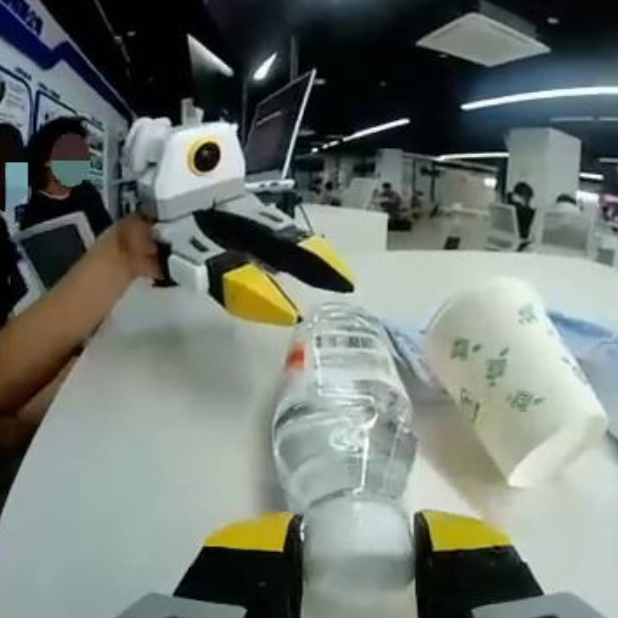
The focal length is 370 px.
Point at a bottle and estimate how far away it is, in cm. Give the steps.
Pixel: (343, 439)
Endpoints: (274, 451), (414, 451)
Size in the image = 414 - 274 = 140 px
Real size ≈ 5.3 cm
Depth = focal length · real size / size in the image = 370 · 5.3 / 140 = 14.0 cm
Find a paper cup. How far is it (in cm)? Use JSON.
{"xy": [498, 353], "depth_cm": 15.0}
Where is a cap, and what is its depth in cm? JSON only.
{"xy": [358, 549], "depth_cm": 9.4}
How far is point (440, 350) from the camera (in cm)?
17.4
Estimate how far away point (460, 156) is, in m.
4.848
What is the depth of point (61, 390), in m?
0.228
